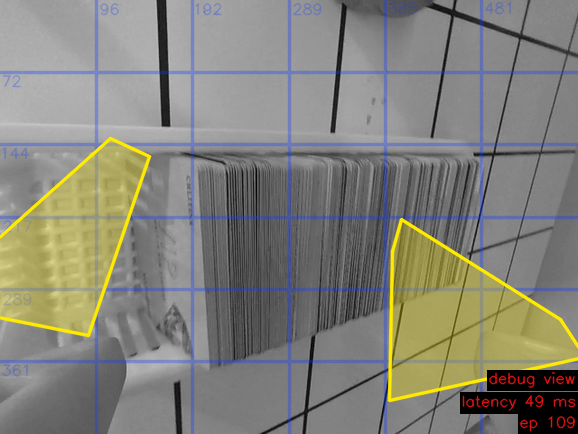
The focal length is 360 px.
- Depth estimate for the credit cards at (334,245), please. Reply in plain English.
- The distance from the camera to the credit cards at (334,245) is 0.162 metres.
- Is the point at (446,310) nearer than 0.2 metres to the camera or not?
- nope
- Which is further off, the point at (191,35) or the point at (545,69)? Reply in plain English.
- Ranking the point at (191,35) and the point at (545,69) by depth, the farther comes out as the point at (545,69).
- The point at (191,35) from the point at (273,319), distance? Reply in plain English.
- The point at (191,35) and the point at (273,319) sit about 0.129 metres from each other.
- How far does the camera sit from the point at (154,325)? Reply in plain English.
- The point at (154,325) sits 0.170 metres from the camera.
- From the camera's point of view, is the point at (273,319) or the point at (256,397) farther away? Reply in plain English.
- Of the point at (256,397) and the point at (273,319), the more remote from the camera is the point at (256,397).
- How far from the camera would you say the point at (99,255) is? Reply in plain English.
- The estimated depth of the point at (99,255) from the camera is 0.158 metres.
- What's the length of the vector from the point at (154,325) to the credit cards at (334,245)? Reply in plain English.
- Going straight from the point at (154,325) to the credit cards at (334,245) covers 0.094 metres.
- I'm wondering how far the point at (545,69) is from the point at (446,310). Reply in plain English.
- The straight-line distance between the point at (446,310) and the point at (545,69) is 0.253 metres.
